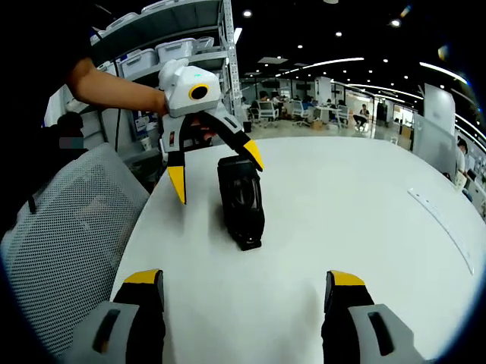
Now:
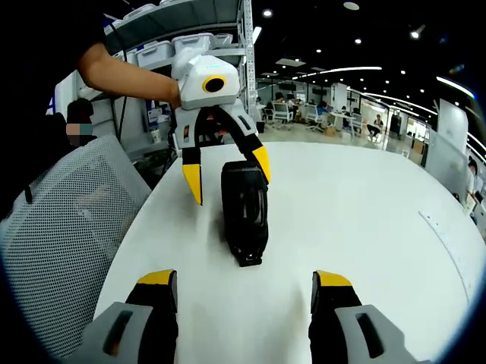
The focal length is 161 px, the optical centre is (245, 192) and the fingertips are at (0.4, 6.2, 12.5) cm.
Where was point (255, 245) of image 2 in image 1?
[255, 228]
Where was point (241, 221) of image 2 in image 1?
[239, 208]
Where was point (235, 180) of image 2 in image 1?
[230, 172]
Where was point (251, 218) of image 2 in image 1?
[248, 203]
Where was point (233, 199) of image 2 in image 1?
[230, 187]
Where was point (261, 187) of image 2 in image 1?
[254, 176]
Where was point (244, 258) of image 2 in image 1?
[244, 241]
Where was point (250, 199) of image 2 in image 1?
[245, 188]
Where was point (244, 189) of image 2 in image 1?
[239, 178]
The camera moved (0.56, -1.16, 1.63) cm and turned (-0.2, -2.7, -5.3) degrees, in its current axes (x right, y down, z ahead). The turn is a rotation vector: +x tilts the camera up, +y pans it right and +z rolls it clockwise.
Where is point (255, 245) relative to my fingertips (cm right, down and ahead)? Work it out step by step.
In image 1: (255, 228)
Lens distortion: too large to triangulate
Depth ≈ 16.1 cm
Right of the camera ≈ 1.1 cm
Down from the camera ≈ 5.5 cm
From the fingertips = (right, down, depth) - fingertips = (1.1, 5.5, 16.1) - (0.4, 6.2, 12.5) = (0.7, -0.7, 3.6) cm
Would closing now pinch that exact spot? no
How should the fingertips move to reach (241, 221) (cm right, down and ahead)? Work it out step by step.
In image 1: (239, 208)
Lens distortion: small
With the camera's turn undone = (239, 208) rotated by (0.2, 2.7, 5.3) degrees = (245, 207)
Shift in y = 207 - 221 = -14 px
Pixels from centre = 207 - 192 = 15 px
Depth = (focal length × move down - pixels from centre × move ahead) / shift = (161 × (-1.16) - 15 × 1.63) / (-14) = (-186.76 - 24.45) / (-14) = -211.21 / (-14) = 15.1 cm
Right of the camera = (x - centre x) × depth / focal length = (241 - 245) × 15.1 / 161 = -0.4 cm
Down from the camera = (y - centre y) × depth / focal length = (221 - 192) × 15.1 / 161 = 2.7 cm
From the fingertips = (right, down, depth) - fingertips = (-0.4, 2.7, 15.1) - (0.4, 6.2, 12.5) = (-0.8, -3.5, 2.6) cm
Would closing now pinch that exact spot? no
